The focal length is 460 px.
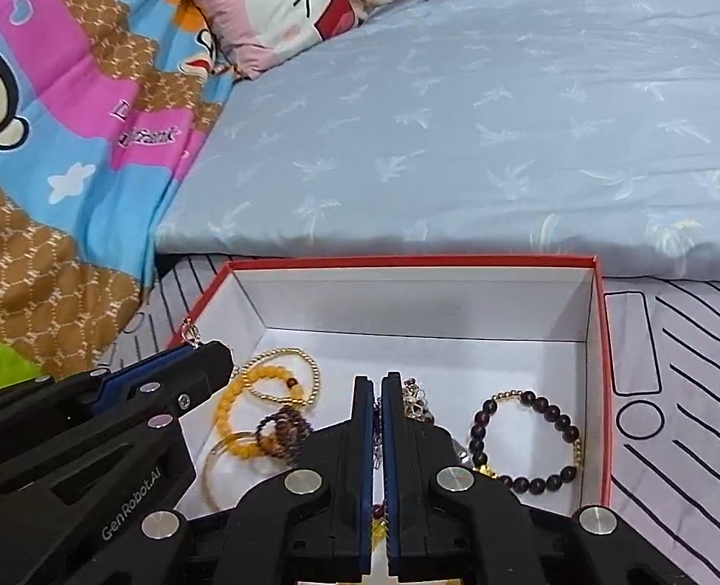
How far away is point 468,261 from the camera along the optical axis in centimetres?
23.2

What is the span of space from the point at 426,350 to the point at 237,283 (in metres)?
0.133

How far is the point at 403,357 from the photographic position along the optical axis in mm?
277

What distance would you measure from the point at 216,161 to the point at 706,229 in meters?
0.490

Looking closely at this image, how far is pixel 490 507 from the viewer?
6.9 cm

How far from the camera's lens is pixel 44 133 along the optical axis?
0.442 metres

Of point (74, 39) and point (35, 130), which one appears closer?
point (35, 130)

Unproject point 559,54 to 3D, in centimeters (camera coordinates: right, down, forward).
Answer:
(25.5, -30.6, 49.1)

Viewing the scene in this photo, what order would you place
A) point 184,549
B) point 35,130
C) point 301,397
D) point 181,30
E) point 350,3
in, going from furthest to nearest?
point 350,3
point 181,30
point 35,130
point 301,397
point 184,549

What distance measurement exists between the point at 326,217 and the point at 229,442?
18.1 cm

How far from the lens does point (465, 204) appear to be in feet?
1.027

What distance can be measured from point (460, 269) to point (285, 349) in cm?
13.4

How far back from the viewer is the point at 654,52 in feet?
1.453

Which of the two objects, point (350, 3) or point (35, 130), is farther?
point (350, 3)

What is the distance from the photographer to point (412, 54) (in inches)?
24.03

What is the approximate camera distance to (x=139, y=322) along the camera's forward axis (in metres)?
0.386

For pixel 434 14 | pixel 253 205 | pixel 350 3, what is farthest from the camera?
pixel 350 3

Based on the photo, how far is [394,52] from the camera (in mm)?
633

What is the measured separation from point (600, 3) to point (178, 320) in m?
0.830

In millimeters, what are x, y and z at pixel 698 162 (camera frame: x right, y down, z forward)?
(260, -98, 271)

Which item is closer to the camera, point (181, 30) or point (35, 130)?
point (35, 130)

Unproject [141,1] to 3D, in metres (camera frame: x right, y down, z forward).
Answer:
(-0.377, -0.488, 0.595)

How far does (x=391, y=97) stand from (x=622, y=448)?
1.450 ft
